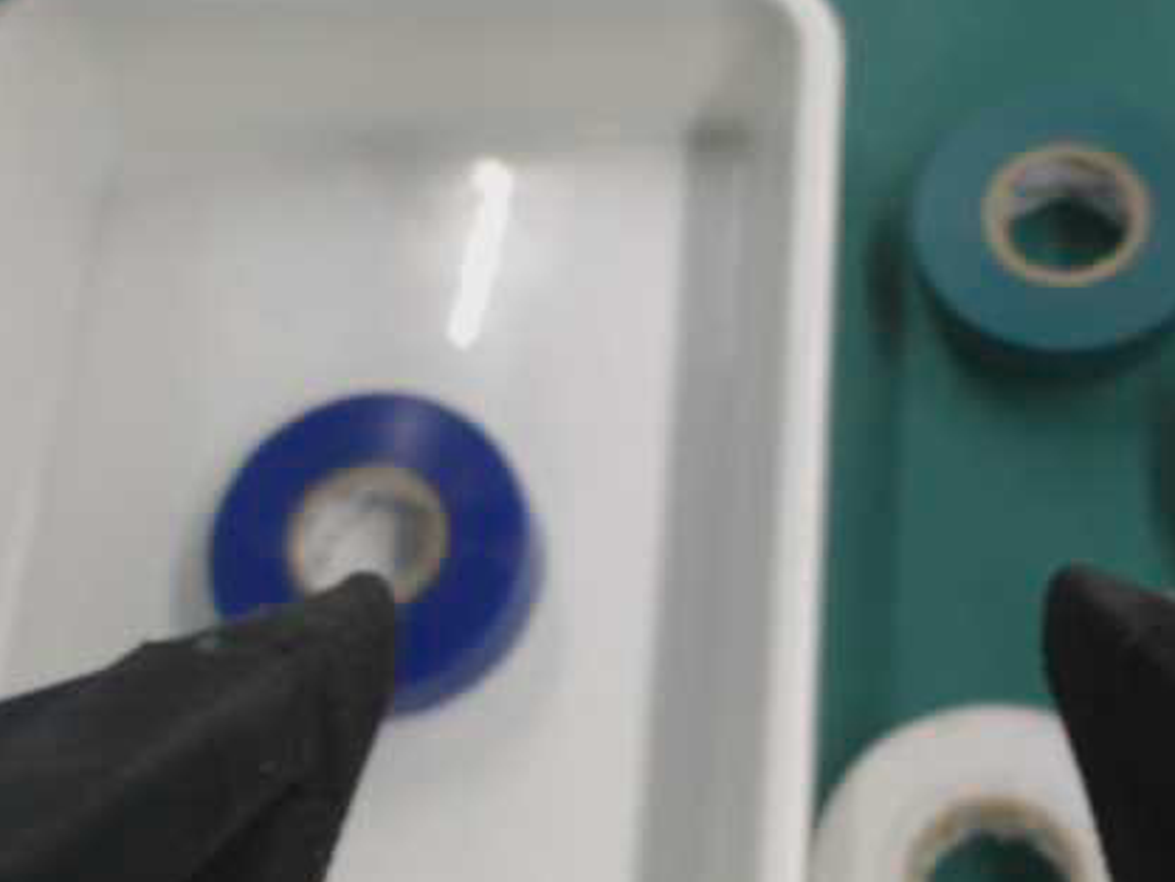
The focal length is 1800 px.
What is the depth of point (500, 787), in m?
0.404
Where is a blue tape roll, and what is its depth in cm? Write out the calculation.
Location: (367, 466)
Edge pixels: (245, 463), (525, 614)
Size in the image = √((525 - 245)² + (614 - 463)²) = 318 px
Physical size ≈ 7.5 cm
Depth = focal length · physical size / size in the image = 1800 · 7.5 / 318 = 42.5 cm
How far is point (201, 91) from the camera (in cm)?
46.7
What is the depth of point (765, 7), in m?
0.420
